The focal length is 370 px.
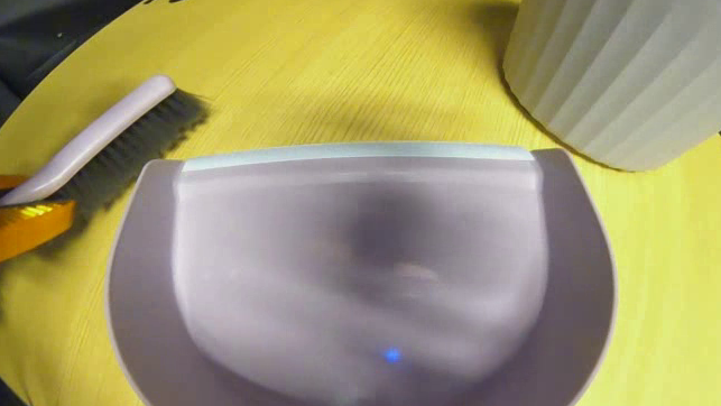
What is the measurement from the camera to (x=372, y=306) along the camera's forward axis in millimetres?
144

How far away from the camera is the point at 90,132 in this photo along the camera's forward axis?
212 millimetres

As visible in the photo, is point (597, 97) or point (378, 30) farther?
point (378, 30)

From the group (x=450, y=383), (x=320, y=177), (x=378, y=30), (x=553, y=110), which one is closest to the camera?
(x=450, y=383)

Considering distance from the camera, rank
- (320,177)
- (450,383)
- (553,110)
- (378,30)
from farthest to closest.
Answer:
(378,30) → (553,110) → (320,177) → (450,383)

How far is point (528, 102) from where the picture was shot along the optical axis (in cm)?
25.6

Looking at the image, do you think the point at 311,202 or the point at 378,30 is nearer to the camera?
the point at 311,202

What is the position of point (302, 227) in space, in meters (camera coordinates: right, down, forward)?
(-0.026, 0.012, 0.157)

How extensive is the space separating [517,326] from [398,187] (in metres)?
0.088

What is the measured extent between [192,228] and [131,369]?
0.083 metres

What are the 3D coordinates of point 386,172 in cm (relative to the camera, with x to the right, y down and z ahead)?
(1.2, -1.6, 16.4)

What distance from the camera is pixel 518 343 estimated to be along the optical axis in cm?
13.0

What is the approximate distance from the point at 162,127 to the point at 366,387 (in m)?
0.259

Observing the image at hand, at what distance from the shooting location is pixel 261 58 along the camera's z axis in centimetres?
33.3

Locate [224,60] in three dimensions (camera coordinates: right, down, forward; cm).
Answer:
(-14.1, -18.4, 34.1)

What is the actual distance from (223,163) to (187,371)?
108 mm

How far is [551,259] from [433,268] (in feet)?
0.182

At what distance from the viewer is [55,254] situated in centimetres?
23.2

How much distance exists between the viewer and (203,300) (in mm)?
142

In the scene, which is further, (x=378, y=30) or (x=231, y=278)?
(x=378, y=30)

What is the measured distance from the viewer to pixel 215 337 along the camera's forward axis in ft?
0.440

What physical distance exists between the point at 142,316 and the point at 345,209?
0.100m

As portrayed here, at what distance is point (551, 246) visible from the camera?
14.7 cm
